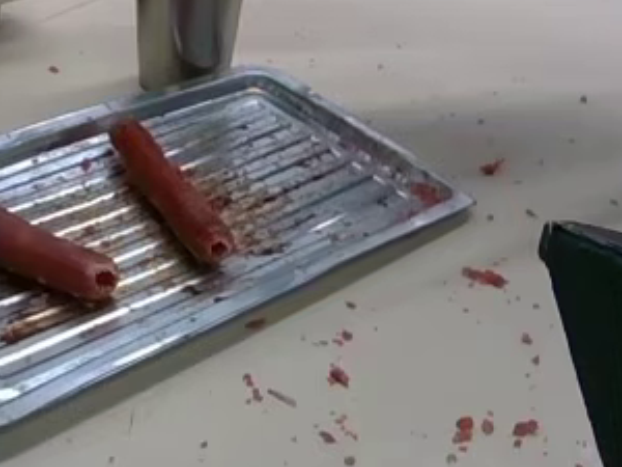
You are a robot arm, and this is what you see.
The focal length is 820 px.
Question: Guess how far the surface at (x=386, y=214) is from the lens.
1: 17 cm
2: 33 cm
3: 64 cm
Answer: 2

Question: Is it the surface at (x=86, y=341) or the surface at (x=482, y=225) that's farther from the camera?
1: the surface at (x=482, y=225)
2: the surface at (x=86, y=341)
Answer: 1

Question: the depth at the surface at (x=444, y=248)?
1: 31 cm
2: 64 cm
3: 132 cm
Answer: 1

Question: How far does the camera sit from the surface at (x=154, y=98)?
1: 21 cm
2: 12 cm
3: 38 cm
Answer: 3

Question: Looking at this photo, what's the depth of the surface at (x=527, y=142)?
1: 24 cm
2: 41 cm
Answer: 2

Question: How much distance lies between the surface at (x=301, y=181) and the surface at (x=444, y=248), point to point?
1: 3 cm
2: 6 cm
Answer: 2

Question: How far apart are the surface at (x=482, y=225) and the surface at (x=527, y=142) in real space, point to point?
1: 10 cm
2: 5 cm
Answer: 1

